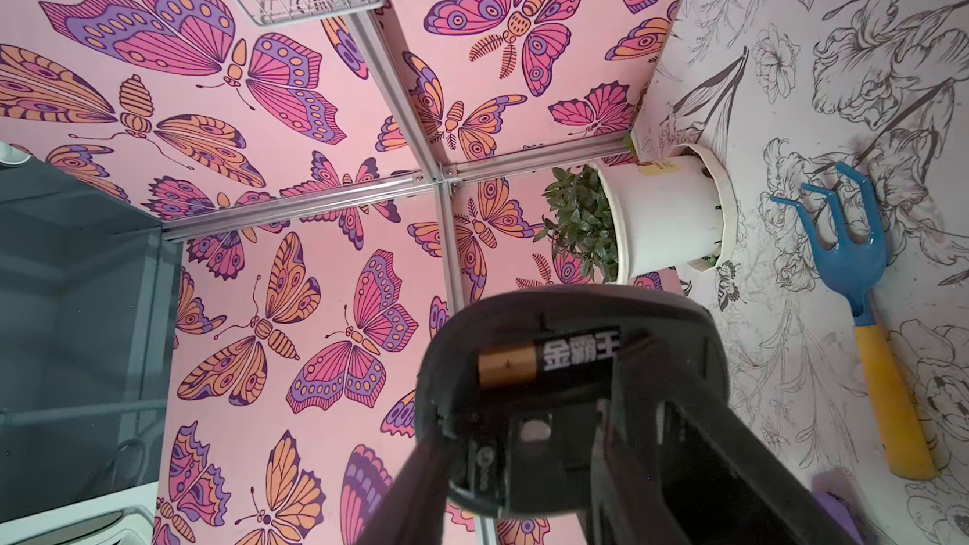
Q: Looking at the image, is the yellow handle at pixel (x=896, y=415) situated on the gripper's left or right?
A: Right.
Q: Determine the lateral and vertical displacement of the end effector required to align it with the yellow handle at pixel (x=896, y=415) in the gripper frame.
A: Right by 0.276 m; down by 0.157 m.
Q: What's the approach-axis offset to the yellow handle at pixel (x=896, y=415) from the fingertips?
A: 0.137 m.
